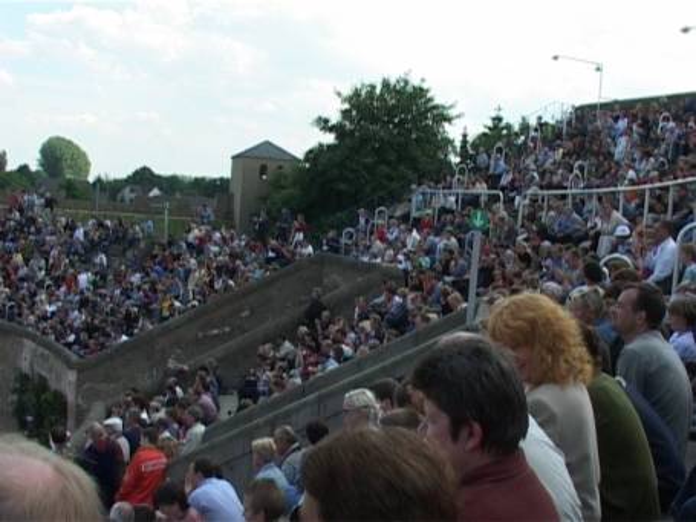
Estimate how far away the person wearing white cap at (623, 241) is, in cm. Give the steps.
Endpoints: (623, 224), (622, 253)
Physical size ≈ 37.0 cm
Apparent size = √((623 - 622)² + (253 - 224)²) = 29 px
Focal length ≈ 1020 px
Depth = focal length · physical size / apparent size = 1020 · 37.0 / 29 = 1301.4 cm
